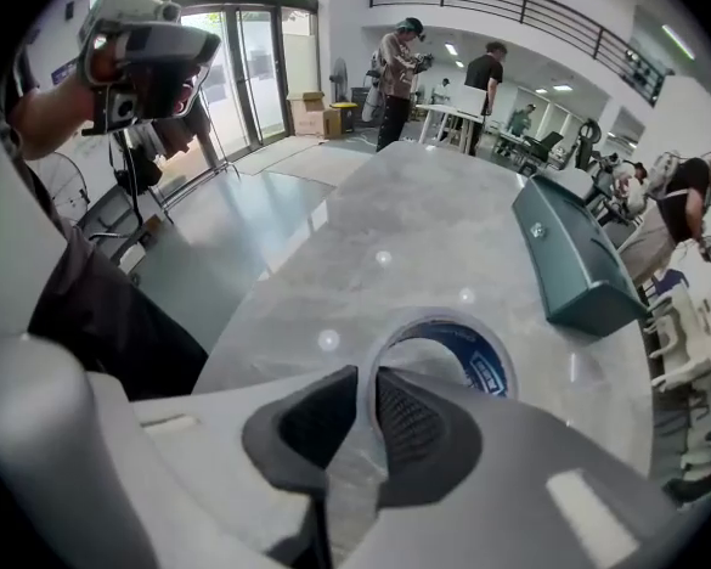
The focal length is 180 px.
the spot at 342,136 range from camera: 2763mm
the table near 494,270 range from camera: 241mm
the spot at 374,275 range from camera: 240mm
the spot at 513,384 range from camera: 86mm
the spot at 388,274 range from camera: 241mm
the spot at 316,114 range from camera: 2367mm
